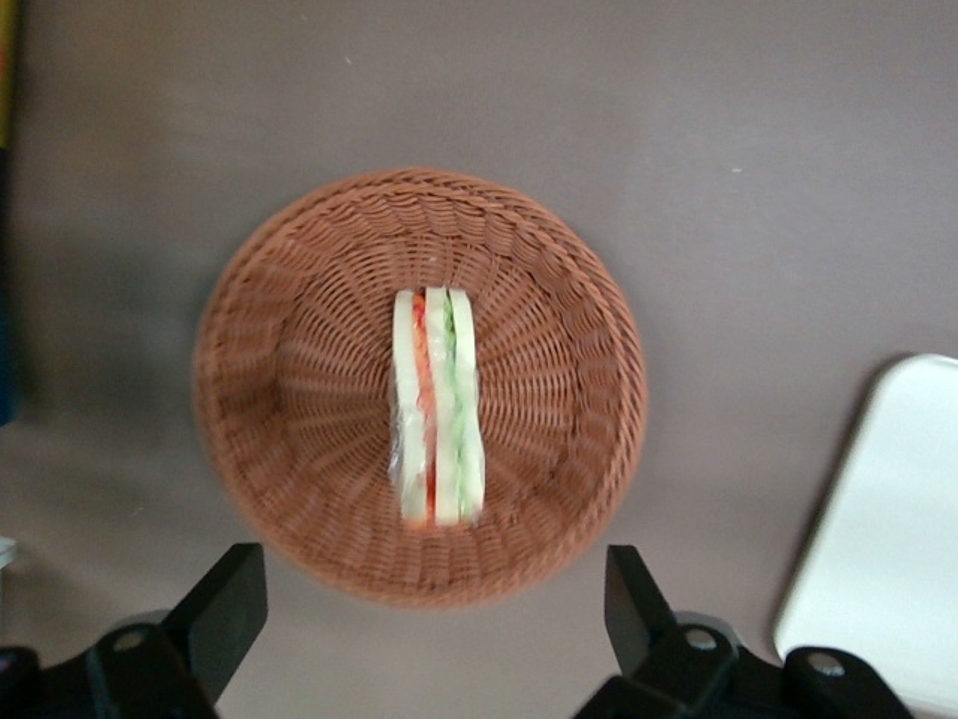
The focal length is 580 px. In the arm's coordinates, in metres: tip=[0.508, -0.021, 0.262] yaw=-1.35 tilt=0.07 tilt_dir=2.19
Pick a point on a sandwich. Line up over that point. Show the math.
Sandwich: at (436, 408)
Going straight down, the gripper lands at: (479, 398)
Offset right in the image ~ -0.023 m
Offset up in the image ~ -0.003 m
Image right, in the arm's axes = (cos(yaw), sin(yaw)) = (cos(-1.35), sin(-1.35)) = (0.219, -0.976)
Image up, in the arm's axes = (-sin(yaw), cos(yaw)) = (0.976, 0.219)
Move = offset right * image right + offset up * image up = -0.023 * (0.219, -0.976) + (-0.003) * (0.976, 0.219) = (-0.008, 0.022) m
New position = tip + move = (0.508, -0.021) + (-0.008, 0.022) = (0.500, 0.001) m
Length of the move = sqrt((-0.008)**2 + 0.022**2) = 0.023 m
Lined up to begin with (within 0.02 m)? 0.023 >= 0.02, so no
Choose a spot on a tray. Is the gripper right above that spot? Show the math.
Tray: at (898, 525)
Going straight down, the gripper lands at: (479, 398)
Offset right in the image ~ 0.305 m
Offset up in the image ~ -0.117 m
Image right, in the arm's axes = (cos(yaw), sin(yaw)) = (cos(-1.35), sin(-1.35)) = (0.219, -0.976)
Image up, in the arm's axes = (-sin(yaw), cos(yaw)) = (0.976, 0.219)
Move = offset right * image right + offset up * image up = 0.305 * (0.219, -0.976) + (-0.117) * (0.976, 0.219) = (-0.047, -0.323) m
New position = tip + move = (0.508, -0.021) + (-0.047, -0.323) = (0.461, -0.344) m
Length of the move = sqrt((-0.047)**2 + (-0.323)**2) = 0.326 m
Lined up (within 0.02 m)? 0.326 >= 0.02, so no
